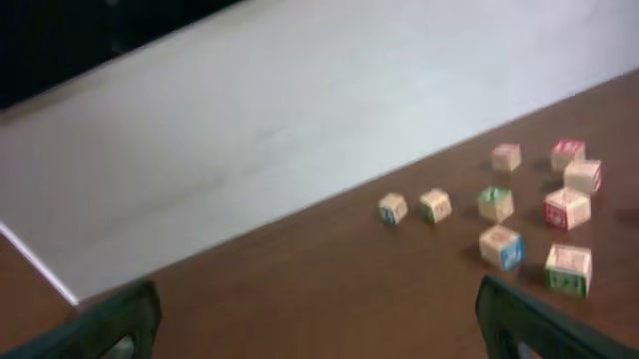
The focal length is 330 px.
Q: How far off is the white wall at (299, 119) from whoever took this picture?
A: about 590 millimeters
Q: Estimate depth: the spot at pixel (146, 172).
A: about 590 millimeters
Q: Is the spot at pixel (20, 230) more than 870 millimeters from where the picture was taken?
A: nope
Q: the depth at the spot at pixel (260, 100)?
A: about 568 millimeters
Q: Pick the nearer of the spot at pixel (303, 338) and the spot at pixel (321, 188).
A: the spot at pixel (303, 338)
